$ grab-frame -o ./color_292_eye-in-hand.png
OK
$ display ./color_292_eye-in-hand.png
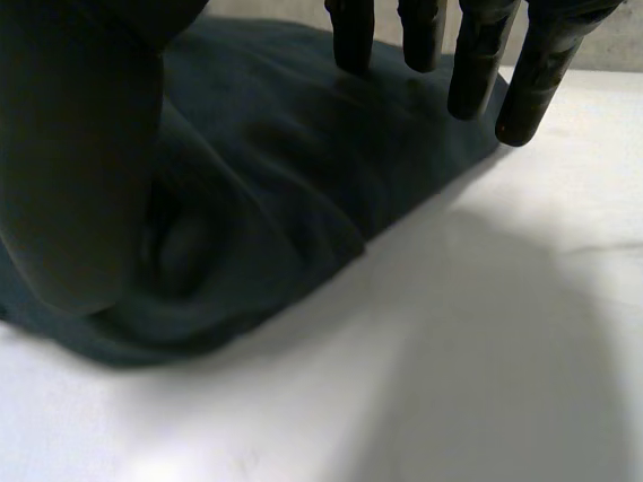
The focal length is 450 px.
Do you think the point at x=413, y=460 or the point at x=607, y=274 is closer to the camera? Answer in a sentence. The point at x=413, y=460 is closest.
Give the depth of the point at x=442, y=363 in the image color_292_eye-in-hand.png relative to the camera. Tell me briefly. Depth: 12.2 centimetres.
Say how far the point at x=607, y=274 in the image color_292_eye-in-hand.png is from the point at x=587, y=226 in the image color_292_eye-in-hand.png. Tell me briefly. approx 3.7 centimetres
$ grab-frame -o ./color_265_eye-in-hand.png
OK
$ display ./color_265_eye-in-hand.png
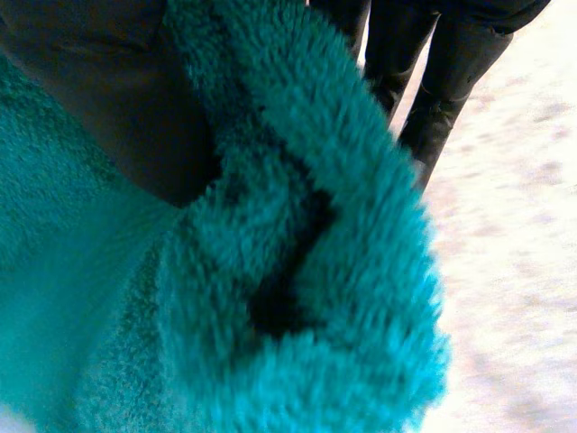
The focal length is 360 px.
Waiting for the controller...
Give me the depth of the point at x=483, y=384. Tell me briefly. Looks like 44.9 centimetres.
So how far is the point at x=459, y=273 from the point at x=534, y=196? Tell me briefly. Straight line: 14.0 centimetres.
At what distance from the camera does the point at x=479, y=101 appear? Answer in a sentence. That's 51.4 centimetres.
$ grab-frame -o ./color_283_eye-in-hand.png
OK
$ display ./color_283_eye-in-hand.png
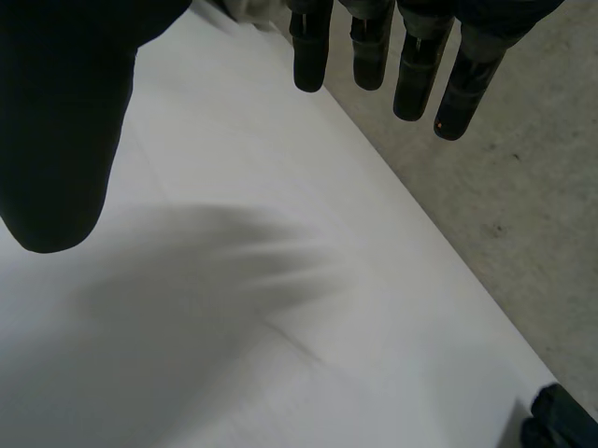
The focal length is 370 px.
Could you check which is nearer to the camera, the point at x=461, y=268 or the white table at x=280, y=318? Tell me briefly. The white table at x=280, y=318.
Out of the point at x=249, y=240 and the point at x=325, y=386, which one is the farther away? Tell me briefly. The point at x=249, y=240, by depth.
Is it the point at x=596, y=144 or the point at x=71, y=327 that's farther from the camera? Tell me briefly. Looks like the point at x=596, y=144.
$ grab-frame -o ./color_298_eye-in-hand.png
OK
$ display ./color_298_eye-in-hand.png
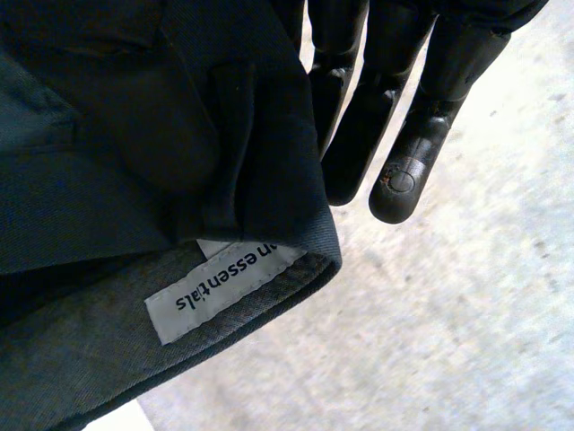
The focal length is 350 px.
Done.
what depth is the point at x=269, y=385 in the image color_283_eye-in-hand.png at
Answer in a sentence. Its depth is about 17.5 centimetres.
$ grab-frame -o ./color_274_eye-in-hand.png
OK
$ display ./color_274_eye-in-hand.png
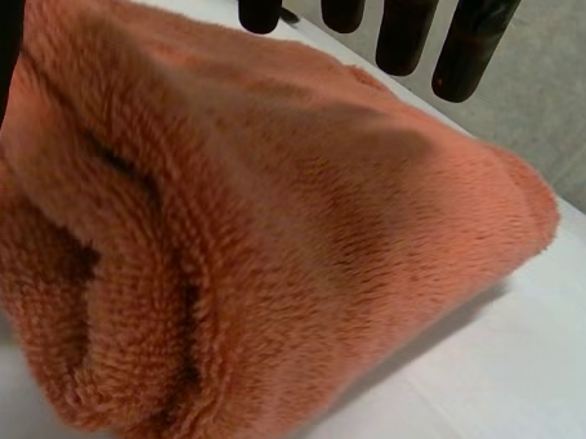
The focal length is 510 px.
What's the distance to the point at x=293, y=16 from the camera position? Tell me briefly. About 71.8 centimetres from the camera.
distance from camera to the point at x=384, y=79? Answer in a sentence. It's about 73.3 centimetres away.
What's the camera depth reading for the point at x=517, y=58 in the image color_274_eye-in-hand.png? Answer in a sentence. The point at x=517, y=58 in the image color_274_eye-in-hand.png sits about 66.4 centimetres away.
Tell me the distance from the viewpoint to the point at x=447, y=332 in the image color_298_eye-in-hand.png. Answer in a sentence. I'd estimate 68.4 centimetres.
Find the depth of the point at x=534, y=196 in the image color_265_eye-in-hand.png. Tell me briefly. 46.5 centimetres.
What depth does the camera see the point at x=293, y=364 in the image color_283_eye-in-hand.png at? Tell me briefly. Somewhere near 19.5 centimetres.
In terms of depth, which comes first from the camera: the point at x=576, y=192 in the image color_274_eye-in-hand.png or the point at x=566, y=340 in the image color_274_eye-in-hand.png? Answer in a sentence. I'd say the point at x=566, y=340 in the image color_274_eye-in-hand.png.
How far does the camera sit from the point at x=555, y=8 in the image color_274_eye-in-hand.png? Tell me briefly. Roughly 63.5 centimetres.
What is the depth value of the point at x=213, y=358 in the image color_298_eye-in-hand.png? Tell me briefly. Estimated at 72.0 centimetres.
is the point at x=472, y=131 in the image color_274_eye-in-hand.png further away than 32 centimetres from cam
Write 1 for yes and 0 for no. 1
